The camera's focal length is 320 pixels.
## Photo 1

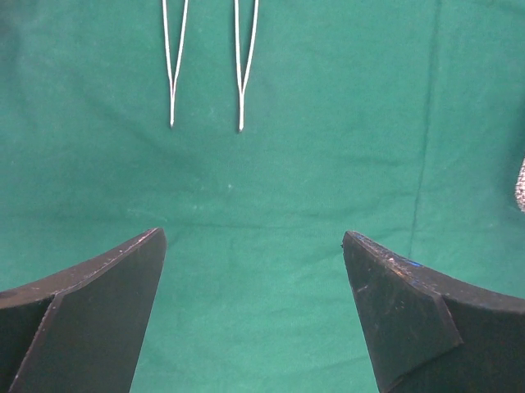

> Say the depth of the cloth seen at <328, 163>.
280mm
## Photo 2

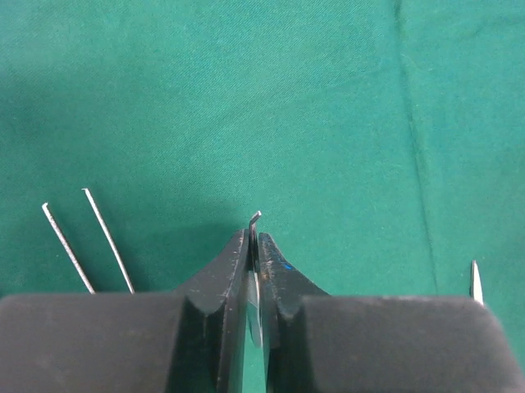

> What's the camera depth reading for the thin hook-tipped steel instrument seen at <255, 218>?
158mm
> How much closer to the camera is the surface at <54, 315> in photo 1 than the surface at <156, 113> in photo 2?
66mm
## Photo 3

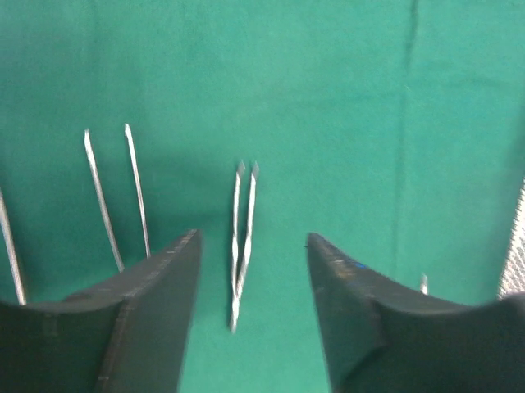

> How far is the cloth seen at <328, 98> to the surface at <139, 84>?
101mm
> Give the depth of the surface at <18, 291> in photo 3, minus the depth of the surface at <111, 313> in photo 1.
41mm
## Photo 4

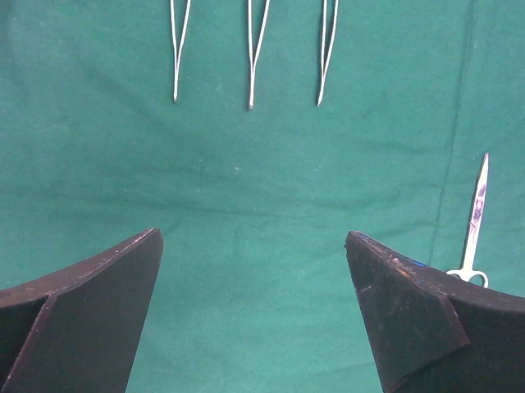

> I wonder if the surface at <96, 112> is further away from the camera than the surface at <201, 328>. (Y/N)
N
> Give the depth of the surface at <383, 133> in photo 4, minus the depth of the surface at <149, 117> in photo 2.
124mm
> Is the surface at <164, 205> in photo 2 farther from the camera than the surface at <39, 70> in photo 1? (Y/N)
N
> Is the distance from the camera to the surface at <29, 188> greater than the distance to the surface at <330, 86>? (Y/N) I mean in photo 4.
N
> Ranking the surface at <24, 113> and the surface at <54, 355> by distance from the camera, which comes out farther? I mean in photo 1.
the surface at <24, 113>
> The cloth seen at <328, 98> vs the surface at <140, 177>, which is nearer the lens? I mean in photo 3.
the surface at <140, 177>
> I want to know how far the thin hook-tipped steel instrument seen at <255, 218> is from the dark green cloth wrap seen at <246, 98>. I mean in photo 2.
57mm
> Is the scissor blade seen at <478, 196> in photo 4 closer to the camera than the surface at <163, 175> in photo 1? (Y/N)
N
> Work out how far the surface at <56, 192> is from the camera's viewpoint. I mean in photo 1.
232mm
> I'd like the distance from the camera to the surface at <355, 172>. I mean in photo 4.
259mm
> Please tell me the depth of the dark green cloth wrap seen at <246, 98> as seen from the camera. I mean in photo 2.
147mm
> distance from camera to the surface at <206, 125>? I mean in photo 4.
231mm
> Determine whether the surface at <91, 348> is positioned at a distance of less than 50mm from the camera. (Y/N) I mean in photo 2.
Y
